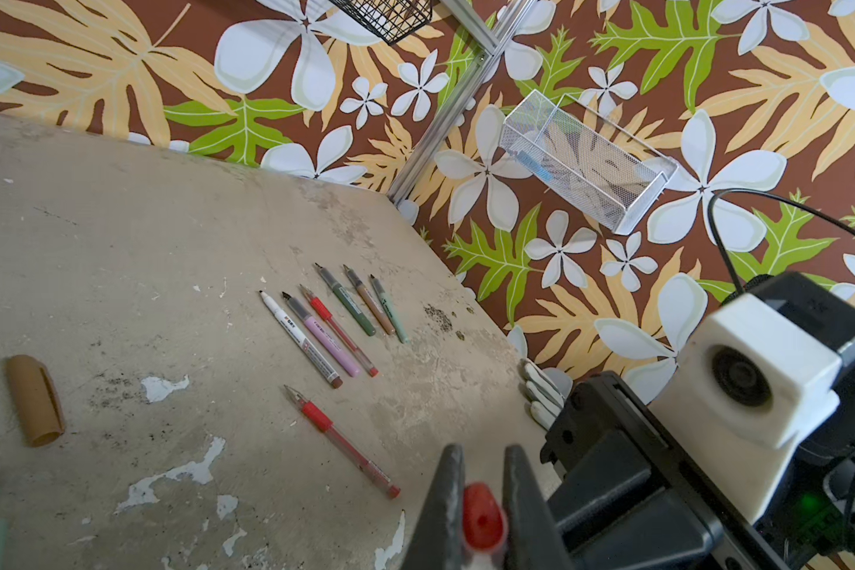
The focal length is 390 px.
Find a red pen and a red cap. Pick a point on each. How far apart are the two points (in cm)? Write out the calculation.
Red pen: pixel (317, 417), depth ≈ 35.3 cm
Red cap: pixel (485, 522), depth ≈ 7.3 cm
Gap across the image ≈ 17.6 cm
Depth gap = 35.3 - 7.3 = 28.0 cm
Distance = √(gap across the image² + depth gap²) = √(17.6² + 28.0²) = 33.1 cm
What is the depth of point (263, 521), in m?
0.27
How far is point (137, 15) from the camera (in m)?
0.43
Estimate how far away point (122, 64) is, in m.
0.45
